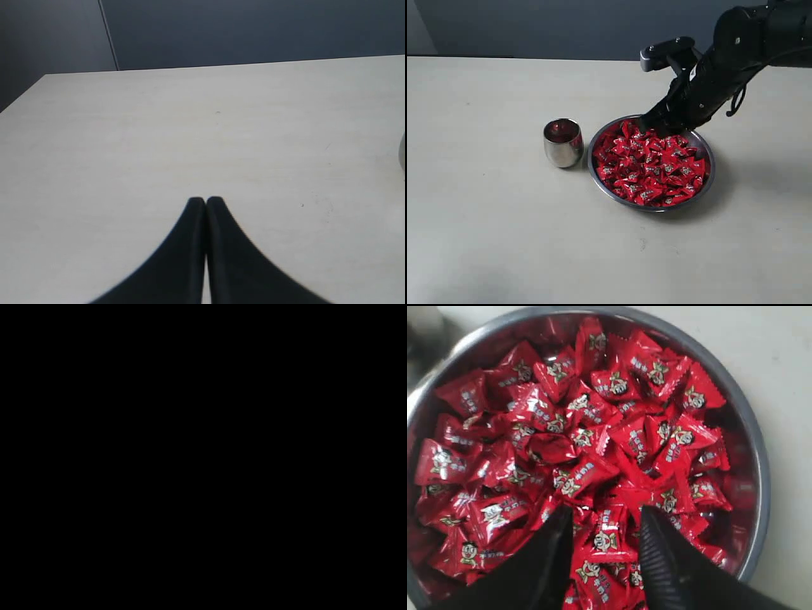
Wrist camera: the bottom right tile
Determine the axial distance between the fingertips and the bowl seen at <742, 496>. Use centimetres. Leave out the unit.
7.2
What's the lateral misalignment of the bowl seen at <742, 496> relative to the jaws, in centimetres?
8.6 right
